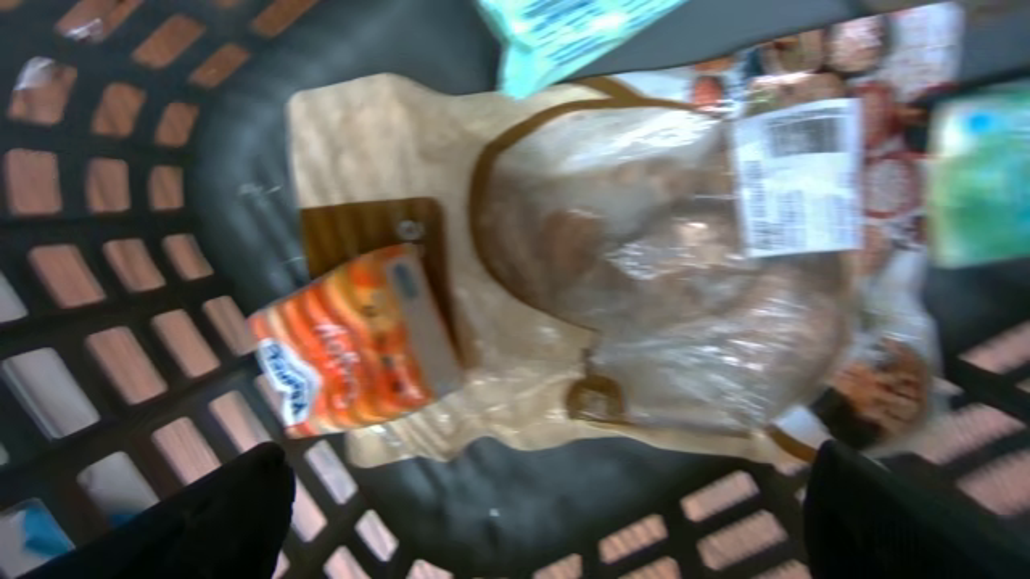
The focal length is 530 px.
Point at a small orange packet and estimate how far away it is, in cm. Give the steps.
Location: (356, 353)
Edges: (326, 275), (380, 421)
Span in the image = √((380 - 326)² + (421 - 275)²) = 156 px
True span ≈ 5.1 cm
Distance = focal length × true span / span in the image = 530 × 5.1 / 156 = 17.3 cm
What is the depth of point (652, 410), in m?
0.19
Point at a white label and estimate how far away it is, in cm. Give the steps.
Location: (799, 142)
Edges: (795, 107), (807, 251)
Span in the image = √((807 - 795)² + (251 - 107)²) = 144 px
True span ≈ 4.7 cm
Distance = focal length × true span / span in the image = 530 × 4.7 / 144 = 17.3 cm
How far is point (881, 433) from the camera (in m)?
0.17
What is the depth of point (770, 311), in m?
0.18
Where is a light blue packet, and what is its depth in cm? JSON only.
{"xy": [556, 32], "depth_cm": 17.1}
